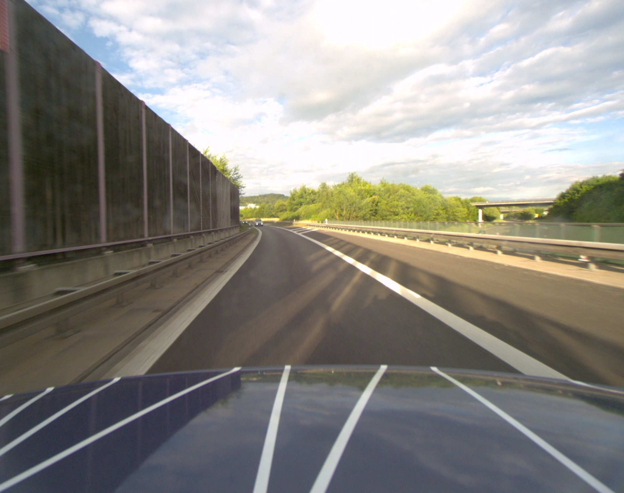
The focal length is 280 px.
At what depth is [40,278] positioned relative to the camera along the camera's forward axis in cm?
418

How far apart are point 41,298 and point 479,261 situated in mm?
10578

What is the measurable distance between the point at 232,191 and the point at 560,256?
72.0ft

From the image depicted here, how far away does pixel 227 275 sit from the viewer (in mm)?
8725

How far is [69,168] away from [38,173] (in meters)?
0.68

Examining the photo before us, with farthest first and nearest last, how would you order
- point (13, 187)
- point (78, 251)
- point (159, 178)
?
point (159, 178) > point (78, 251) > point (13, 187)

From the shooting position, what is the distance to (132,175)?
6995mm

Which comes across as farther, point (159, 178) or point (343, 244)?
point (343, 244)

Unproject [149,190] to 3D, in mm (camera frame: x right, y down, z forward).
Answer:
(-4910, -1682, 8071)

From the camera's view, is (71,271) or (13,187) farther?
(71,271)

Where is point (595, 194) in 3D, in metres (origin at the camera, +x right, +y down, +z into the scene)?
(62.16, -11.81, 67.86)

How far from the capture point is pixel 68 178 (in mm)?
4811

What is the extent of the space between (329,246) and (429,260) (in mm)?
6115

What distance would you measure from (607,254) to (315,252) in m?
9.16

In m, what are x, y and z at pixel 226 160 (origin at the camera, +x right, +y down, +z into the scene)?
(-13.56, -13.52, 42.73)

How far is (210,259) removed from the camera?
449 inches

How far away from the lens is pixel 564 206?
80.8m

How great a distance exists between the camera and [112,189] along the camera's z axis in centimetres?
620

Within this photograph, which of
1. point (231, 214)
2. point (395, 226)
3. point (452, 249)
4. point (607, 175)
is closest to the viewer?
point (452, 249)

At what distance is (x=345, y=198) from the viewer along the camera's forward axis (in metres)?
46.7

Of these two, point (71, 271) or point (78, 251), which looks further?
point (78, 251)

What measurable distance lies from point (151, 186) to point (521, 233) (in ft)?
38.7

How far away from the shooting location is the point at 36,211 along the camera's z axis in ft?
13.7
